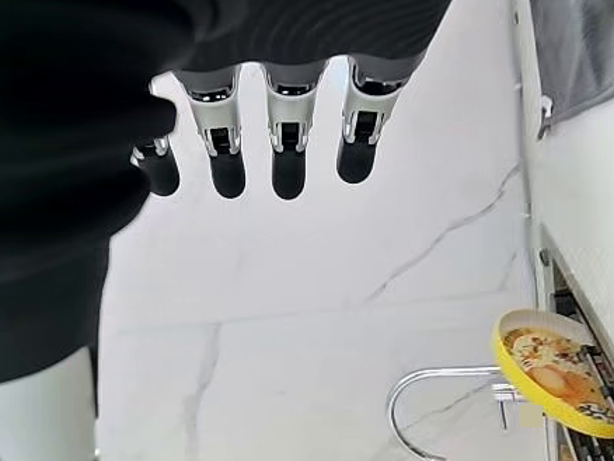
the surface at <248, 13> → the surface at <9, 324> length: 6 cm
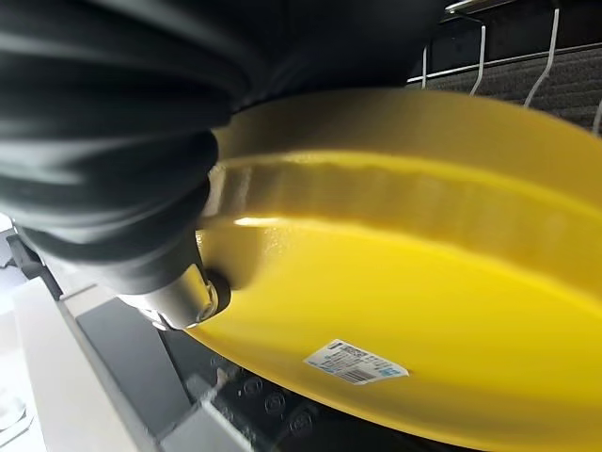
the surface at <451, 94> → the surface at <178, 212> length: 6 cm
